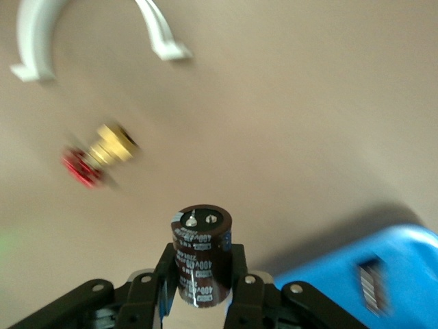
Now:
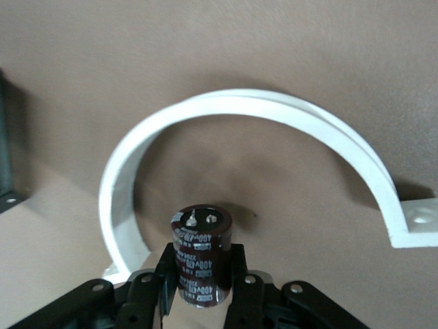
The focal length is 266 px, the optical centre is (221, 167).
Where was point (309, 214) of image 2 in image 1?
[136, 52]
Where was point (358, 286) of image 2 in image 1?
[158, 104]
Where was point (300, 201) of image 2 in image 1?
[133, 44]
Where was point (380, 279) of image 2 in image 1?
[167, 99]
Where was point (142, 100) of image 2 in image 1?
out of view
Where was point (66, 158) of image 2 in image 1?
out of view
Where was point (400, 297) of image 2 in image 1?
[176, 111]
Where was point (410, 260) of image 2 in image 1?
[180, 86]
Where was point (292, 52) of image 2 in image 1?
out of view
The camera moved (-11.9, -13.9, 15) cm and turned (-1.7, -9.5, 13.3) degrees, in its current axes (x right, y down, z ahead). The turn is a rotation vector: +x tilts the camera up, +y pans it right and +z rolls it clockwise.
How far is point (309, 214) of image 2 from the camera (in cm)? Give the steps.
Match in image 1: (136, 52)
Lens distortion: small
With the camera's turn undone = (136, 52) rotated by (1.7, 9.5, -13.3) degrees = (158, 65)
Disparity in x = 158 - 309 = -151 px
Pixels from centre = 158 - 221 = -63 px
Depth = (focal length * move right - pixels from centre * move ahead) / disparity = (266 * (-11.9) - (-63) * 15) / (-151) = (-3165.4 - (-945)) / (-151) = -2220.4 / (-151) = 14.7 cm
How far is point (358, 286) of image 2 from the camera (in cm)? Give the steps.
Match in image 1: (158, 104)
Lens distortion: small
With the camera's turn undone = (158, 104) rotated by (1.7, 9.5, -13.3) degrees = (189, 108)
Disparity in y = 108 - 286 = -178 px
Pixels from centre = 108 - 167 = -59 px
Depth = (focal length * move down - pixels from centre * move ahead) / disparity = (266 * (-13.9) - (-59) * 15) / (-178) = (-3697.4 - (-885)) / (-178) = -2812.4 / (-178) = 15.8 cm
